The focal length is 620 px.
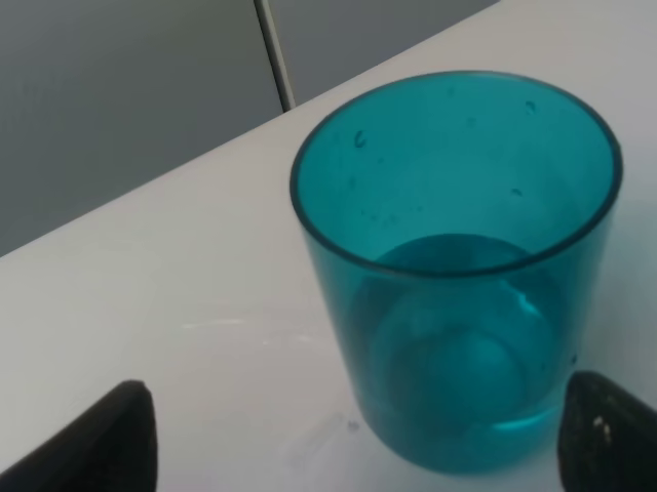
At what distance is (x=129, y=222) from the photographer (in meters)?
0.268

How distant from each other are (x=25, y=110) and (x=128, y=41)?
7.6 cm

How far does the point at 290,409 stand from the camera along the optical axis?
0.192m

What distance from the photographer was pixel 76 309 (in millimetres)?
235

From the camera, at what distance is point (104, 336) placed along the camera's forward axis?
223mm

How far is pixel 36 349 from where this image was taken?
0.224 meters

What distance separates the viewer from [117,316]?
22.9cm

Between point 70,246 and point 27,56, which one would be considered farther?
point 27,56

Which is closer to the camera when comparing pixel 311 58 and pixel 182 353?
pixel 182 353

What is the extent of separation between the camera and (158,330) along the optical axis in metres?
0.222

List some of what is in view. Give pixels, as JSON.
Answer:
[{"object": "cup", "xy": [453, 308]}]

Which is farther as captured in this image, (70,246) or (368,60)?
(368,60)

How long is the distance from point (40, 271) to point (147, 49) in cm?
20.6

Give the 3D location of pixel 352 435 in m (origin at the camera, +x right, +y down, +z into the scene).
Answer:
(0.007, 0.057, 0.185)

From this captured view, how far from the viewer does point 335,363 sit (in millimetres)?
203

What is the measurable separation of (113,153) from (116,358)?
250 mm

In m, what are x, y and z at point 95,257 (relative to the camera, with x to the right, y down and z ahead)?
(-0.094, 0.006, 0.255)

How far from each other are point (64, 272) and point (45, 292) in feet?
0.036
